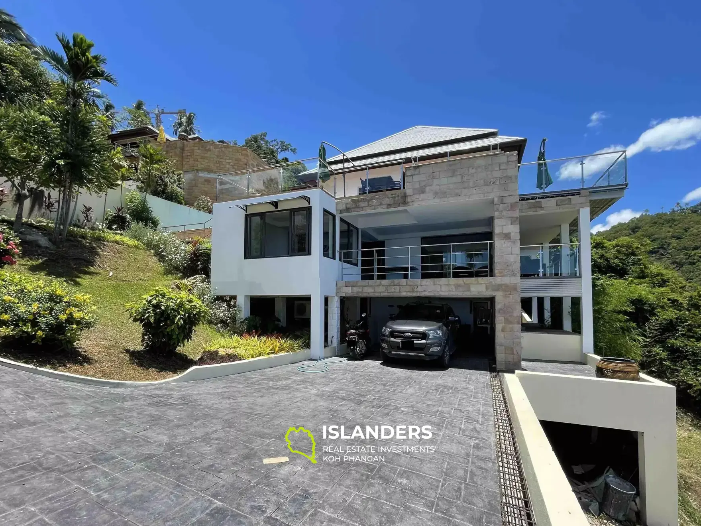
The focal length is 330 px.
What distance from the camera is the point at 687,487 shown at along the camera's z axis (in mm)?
7922

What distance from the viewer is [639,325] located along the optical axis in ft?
44.3

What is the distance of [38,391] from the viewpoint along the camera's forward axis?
16.3 feet

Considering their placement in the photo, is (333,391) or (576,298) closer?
(333,391)

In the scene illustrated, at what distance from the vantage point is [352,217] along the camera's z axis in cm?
1215

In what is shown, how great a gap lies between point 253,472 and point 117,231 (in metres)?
18.6

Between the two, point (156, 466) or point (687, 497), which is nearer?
point (156, 466)

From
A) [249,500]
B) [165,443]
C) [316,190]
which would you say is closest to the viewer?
[249,500]

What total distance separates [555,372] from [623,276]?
15905 mm

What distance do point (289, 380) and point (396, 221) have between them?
7.26 meters

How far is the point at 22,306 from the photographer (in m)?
6.07

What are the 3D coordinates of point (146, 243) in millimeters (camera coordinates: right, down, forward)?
(-9977, -965, 16612)

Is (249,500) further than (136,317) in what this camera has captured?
No

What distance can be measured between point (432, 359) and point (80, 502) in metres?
7.65

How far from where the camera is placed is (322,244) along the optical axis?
10.5 m

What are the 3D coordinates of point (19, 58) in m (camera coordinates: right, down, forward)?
(-20.58, -12.78, 21.26)

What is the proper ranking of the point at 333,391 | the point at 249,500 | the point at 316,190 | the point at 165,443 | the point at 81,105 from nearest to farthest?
the point at 249,500, the point at 165,443, the point at 333,391, the point at 316,190, the point at 81,105

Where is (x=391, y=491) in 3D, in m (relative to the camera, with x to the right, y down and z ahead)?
(0.39, 2.17, 3.17)

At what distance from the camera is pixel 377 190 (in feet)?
38.5

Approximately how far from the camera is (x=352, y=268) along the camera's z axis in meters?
12.7

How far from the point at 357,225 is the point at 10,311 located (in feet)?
32.1

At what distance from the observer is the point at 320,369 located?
348 inches

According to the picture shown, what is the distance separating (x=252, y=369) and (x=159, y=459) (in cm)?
502
